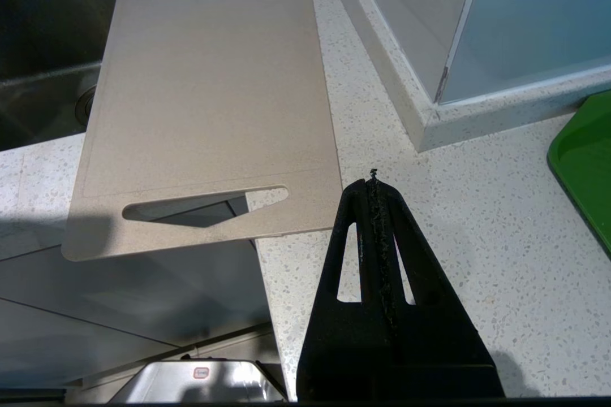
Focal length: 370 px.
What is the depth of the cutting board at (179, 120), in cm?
38.8
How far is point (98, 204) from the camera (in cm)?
34.3
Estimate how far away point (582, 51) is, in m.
0.313
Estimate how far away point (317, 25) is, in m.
0.434
